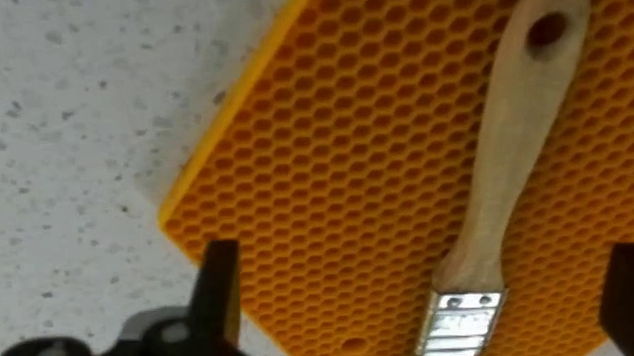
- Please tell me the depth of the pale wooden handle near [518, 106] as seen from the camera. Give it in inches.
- 6.6in
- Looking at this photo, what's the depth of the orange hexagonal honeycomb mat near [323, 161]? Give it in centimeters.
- 18.2cm
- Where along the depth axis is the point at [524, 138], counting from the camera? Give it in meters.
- 0.174m
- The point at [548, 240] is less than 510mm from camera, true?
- yes
